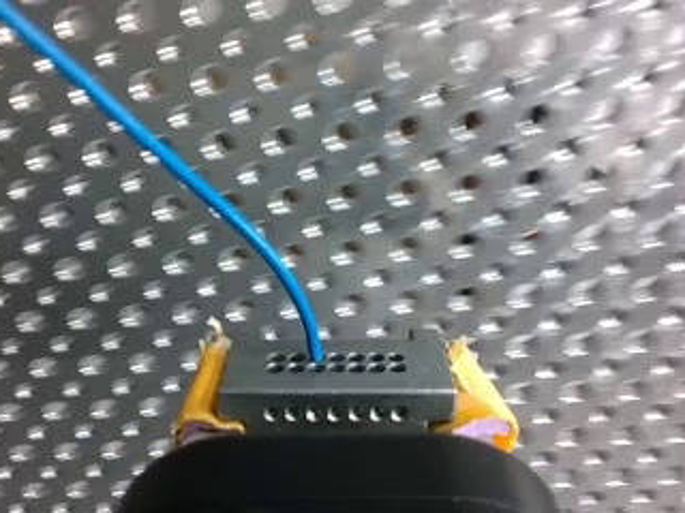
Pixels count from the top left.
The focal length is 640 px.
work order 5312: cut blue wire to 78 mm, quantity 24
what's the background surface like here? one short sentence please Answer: it's a shiny silver metal surface covered in rows of round dimples or holes.
Is the spot at pixel x=61, y=387 or the spot at x=341, y=392 the nearer one? Answer: spot at x=341, y=392
the depth at the spot at pixel x=236, y=244 in m? Number only. Answer: 0.223
How far does the spot at pixel x=651, y=67 lie from the point of view of this shot in m? Number only. Answer: 0.195
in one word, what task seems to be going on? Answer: wiring
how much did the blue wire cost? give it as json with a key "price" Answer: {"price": "can't tell from the photo"}
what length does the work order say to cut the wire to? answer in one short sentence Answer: the work order says to cut it to 78 mm.
